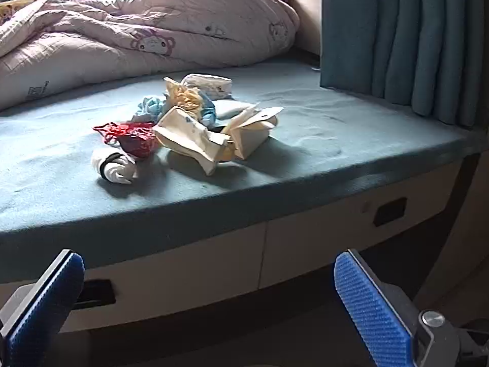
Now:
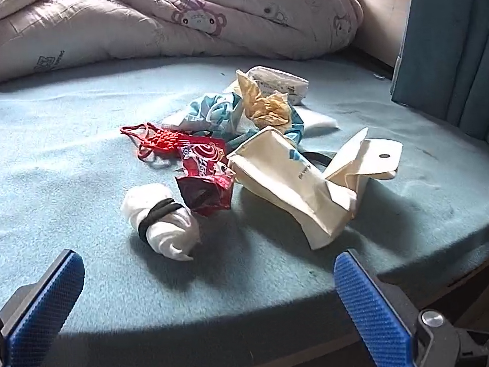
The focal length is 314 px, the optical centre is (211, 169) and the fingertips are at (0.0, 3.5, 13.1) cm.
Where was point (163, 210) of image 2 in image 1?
[112, 157]
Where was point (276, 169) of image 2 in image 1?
[181, 130]
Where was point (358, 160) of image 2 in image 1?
[241, 120]
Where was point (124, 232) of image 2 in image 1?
[94, 177]
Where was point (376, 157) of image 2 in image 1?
[258, 117]
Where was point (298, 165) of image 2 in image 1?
[190, 125]
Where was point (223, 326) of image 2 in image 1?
[146, 214]
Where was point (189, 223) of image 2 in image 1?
[127, 163]
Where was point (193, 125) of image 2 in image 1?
[140, 119]
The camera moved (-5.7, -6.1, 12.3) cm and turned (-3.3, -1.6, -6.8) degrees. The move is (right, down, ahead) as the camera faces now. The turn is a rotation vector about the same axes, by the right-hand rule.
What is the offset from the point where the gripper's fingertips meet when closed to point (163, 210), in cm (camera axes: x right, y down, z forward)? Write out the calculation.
In image 1: (112, 157)
Lens distortion: small
Without the rotation = (112, 157) rotated by (3.3, 1.6, 6.8) degrees = (124, 128)
Parallax in y = 128 - 210 = -82 px
Pixels from centre = 128 - 169 = -41 px
Depth = (focal length * move down - pixels from centre * move ahead) / parallax = (314 * (-6.1) - (-41) * 12.3) / (-82) = (-1915.4 - (-504.3)) / (-82) = -1411.1 / (-82) = 17.2 cm
Right of the camera = (x - centre x) * depth / focal length = (163 - 211) * 17.2 / 314 = -2.6 cm
Down from the camera = (y - centre y) * depth / focal length = (210 - 169) * 17.2 / 314 = 2.2 cm
From the fingertips = (right, down, depth) - fingertips = (-2.6, 2.2, 17.2) - (0.0, 3.5, 13.1) = (-2.6, -1.3, 4.1) cm
Between the fingers? no
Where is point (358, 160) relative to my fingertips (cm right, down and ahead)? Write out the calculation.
In image 1: (241, 120)
Lens distortion: too large to triangulate
Depth by eye: about 20.9 cm
Right of the camera: about 10.6 cm
Down from the camera: about -0.6 cm
From the fingertips = (right, down, depth) - fingertips = (10.6, -0.6, 20.9) - (0.0, 3.5, 13.1) = (10.6, -4.1, 7.8) cm
Between the fingers? no
